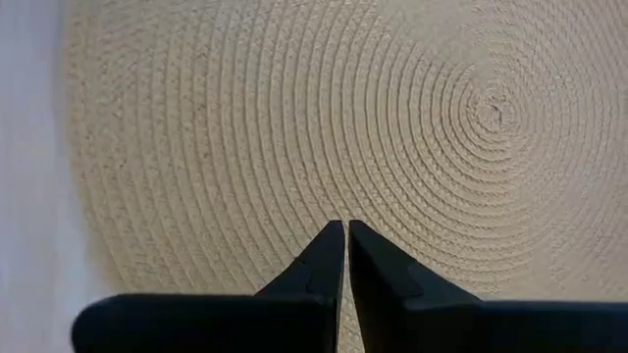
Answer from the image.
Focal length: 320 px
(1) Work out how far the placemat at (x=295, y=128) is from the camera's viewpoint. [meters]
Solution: 0.141
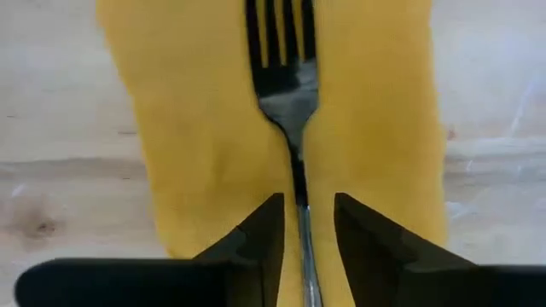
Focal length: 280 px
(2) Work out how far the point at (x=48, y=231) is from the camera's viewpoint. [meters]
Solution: 0.139
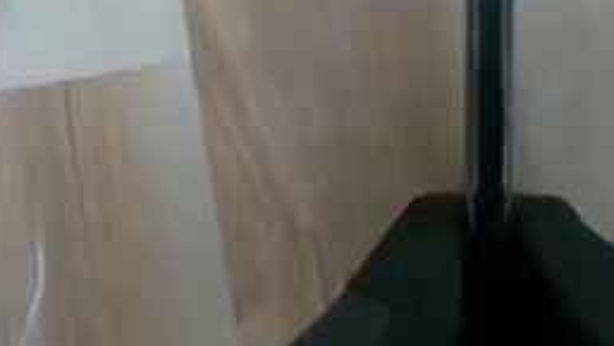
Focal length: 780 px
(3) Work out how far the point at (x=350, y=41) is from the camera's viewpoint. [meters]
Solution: 0.088
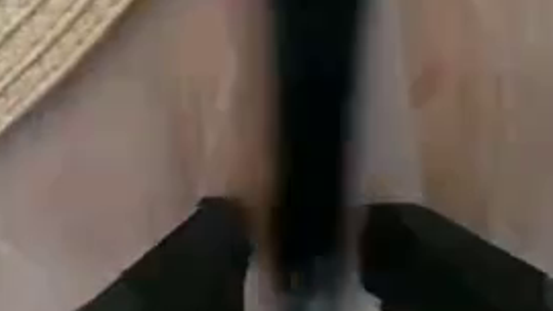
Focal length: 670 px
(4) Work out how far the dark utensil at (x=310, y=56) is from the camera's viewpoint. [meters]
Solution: 0.089
